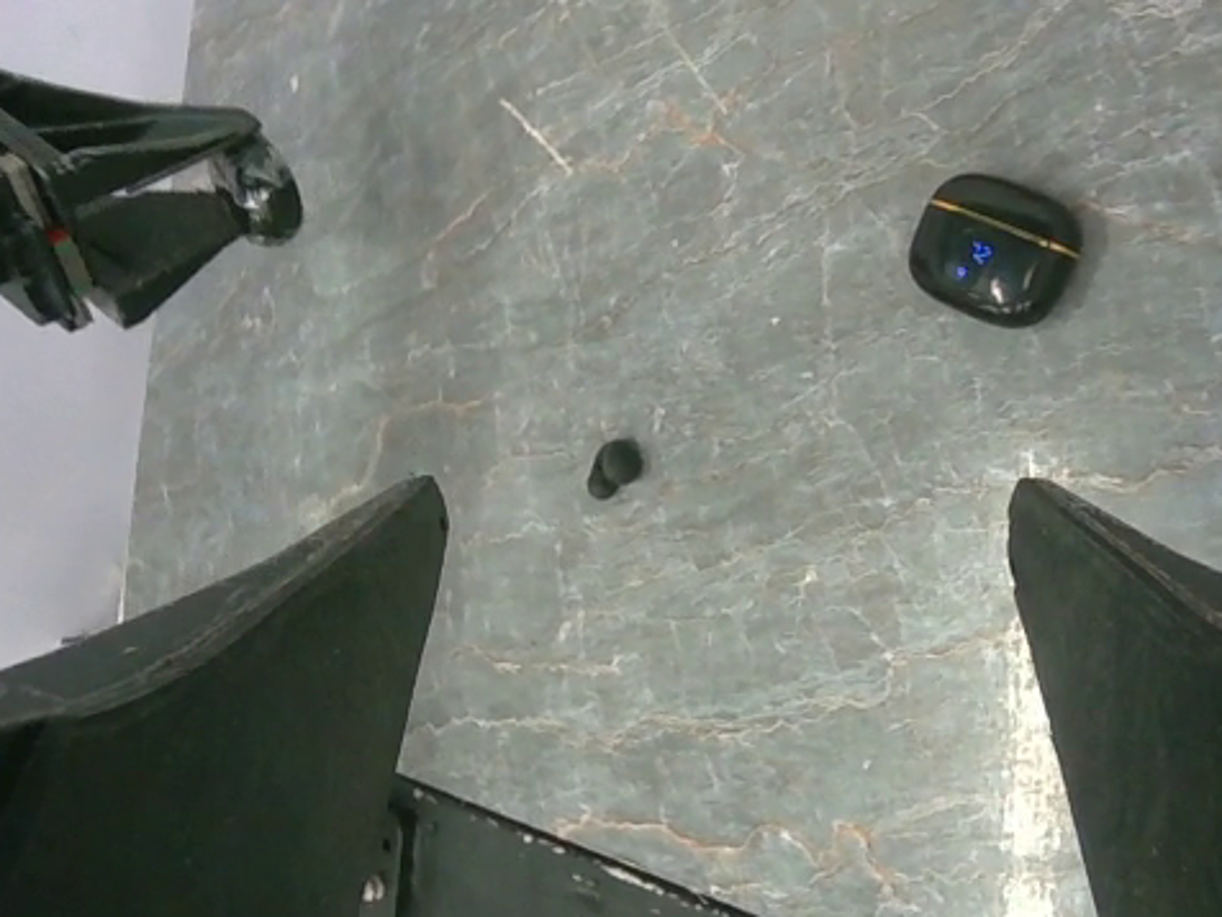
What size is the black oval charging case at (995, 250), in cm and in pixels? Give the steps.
True size ≈ 5.1 cm
Edges: (923, 220), (1067, 281)
Size in the image = sqrt((1067 - 923)^2 + (281 - 220)^2) = 156 px
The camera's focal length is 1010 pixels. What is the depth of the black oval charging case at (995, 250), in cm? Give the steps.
Distance from the camera = focal length * true size / size in the image = 1010 * 5.1 / 156 = 33.0 cm
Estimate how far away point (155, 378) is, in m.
0.68
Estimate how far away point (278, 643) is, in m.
0.10
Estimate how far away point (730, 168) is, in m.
0.41
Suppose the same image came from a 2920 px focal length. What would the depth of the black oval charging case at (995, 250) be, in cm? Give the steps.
Distance from the camera = focal length * true size / size in the image = 2920 * 5.1 / 156 = 95.5 cm
